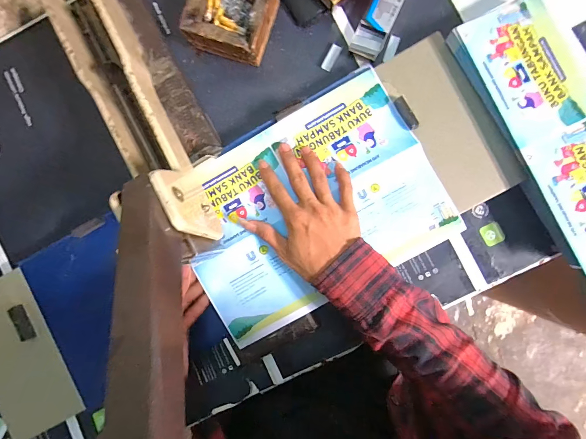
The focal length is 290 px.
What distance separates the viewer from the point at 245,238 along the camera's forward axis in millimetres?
353

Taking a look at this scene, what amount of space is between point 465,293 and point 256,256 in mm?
262

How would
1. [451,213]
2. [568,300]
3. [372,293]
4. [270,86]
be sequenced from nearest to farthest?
[372,293] < [451,213] < [270,86] < [568,300]

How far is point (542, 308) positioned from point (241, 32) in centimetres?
90.6

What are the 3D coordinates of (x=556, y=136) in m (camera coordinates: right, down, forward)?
(0.289, -0.091, 0.322)

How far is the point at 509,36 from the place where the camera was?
333mm

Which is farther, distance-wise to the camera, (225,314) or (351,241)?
(225,314)

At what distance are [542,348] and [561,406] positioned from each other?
21.0 cm

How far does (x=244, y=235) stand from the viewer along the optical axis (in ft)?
1.156

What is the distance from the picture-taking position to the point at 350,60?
0.382m

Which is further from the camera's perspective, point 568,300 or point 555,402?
point 555,402

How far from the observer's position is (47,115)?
0.419 metres

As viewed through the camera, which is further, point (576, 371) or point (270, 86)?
point (576, 371)

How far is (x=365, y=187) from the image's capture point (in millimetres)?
349

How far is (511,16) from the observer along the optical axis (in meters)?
0.334

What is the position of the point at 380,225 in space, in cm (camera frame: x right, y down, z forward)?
(10.4, 0.8, 34.8)

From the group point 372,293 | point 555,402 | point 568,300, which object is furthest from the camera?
point 555,402

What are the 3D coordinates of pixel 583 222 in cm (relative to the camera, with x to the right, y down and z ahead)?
(30.8, 0.3, 31.2)

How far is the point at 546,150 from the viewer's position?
32.0 centimetres

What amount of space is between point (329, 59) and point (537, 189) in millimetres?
288

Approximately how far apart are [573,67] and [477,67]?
0.409ft

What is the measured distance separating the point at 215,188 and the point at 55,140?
0.256 m

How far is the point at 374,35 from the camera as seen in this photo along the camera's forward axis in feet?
1.214
